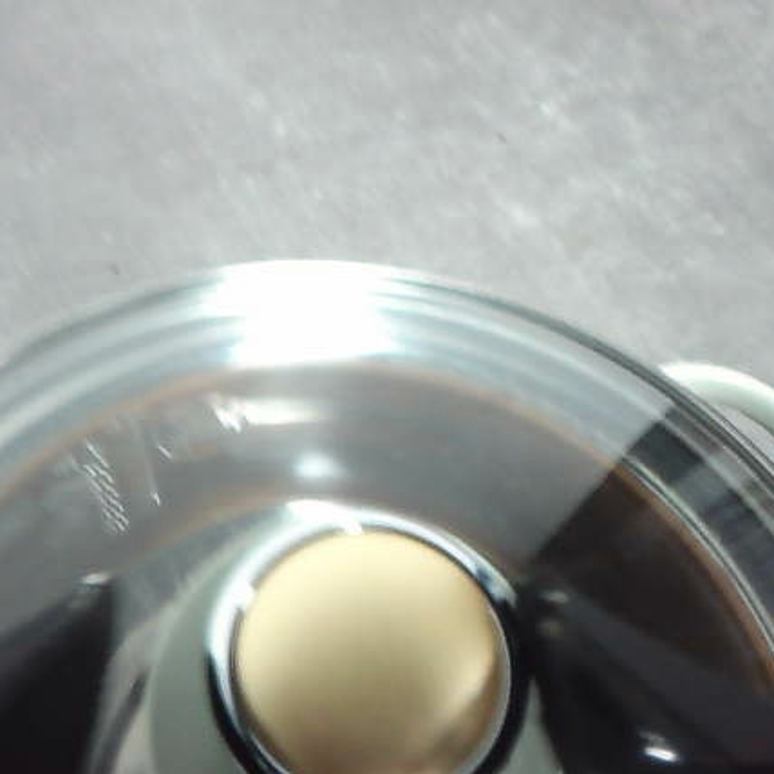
**Question:** I want to know the distance between the gripper fingertips and the lid at (301,561). Answer in millimeters. Answer in a sentence.
**Answer:** The distance separating the lid at (301,561) from the fingertips is 13 millimeters.

